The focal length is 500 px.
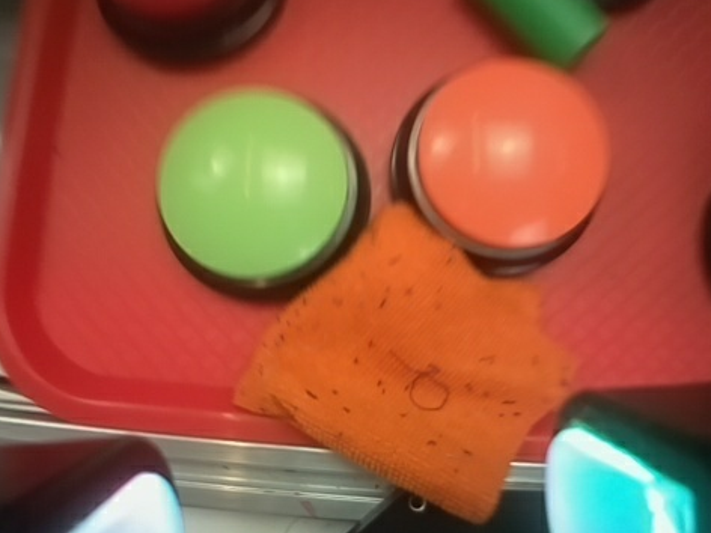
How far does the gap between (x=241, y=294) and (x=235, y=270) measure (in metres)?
0.025

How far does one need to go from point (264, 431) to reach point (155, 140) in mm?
133

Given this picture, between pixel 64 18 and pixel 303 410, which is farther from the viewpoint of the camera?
pixel 64 18

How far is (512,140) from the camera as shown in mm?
182

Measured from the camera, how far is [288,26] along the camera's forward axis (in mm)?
225

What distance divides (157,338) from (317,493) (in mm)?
92

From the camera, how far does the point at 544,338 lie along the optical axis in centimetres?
19.1

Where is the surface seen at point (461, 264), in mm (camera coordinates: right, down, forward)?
(39, -1, 182)

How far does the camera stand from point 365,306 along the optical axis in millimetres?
182

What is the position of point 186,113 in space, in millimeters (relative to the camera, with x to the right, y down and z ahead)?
(-74, -67, 221)

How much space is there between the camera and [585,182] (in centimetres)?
18.3

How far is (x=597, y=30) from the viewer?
0.627 ft

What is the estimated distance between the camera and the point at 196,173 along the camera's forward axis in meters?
0.183

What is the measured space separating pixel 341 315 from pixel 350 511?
79mm

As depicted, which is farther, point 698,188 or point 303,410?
point 698,188

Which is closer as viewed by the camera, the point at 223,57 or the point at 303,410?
the point at 303,410

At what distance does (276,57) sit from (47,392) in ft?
0.559

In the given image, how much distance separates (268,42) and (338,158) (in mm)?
79

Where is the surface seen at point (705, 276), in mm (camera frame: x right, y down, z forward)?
(156, 4, 210)

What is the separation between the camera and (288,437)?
0.625 ft

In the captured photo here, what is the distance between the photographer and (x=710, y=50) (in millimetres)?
224
